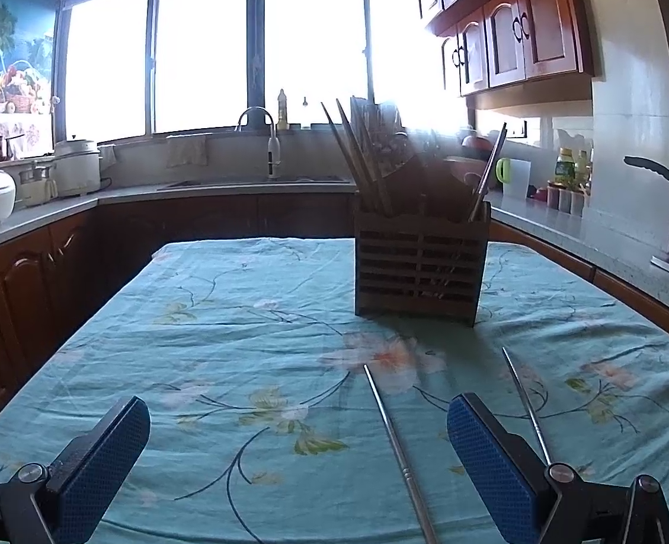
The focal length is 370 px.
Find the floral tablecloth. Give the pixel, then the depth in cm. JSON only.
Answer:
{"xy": [224, 353], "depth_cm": 32.0}

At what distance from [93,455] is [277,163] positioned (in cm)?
178.4

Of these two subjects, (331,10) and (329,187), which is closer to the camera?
(329,187)

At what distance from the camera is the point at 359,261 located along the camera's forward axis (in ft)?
1.314

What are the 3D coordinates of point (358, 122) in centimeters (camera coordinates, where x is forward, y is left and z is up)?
(167.4, -12.9, 72.3)

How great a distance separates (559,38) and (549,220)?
2.074ft

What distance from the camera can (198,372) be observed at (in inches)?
11.28

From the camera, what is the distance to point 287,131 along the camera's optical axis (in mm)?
1799

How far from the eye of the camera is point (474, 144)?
174.0 centimetres

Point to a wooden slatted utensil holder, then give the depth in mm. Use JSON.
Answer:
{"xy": [422, 276], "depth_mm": 389}

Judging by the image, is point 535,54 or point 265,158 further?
point 265,158

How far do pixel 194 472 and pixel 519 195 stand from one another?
1.495 metres

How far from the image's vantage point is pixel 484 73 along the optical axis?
4.446ft

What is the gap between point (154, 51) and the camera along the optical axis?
5.713 feet

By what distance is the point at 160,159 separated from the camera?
5.805ft

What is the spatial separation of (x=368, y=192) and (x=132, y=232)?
1.310 m

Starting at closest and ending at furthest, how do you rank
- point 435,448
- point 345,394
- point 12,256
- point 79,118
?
point 435,448 < point 345,394 < point 12,256 < point 79,118

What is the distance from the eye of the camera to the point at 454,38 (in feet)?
5.140

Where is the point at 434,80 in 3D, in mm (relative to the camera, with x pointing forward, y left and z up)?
(1906, -612, 1126)
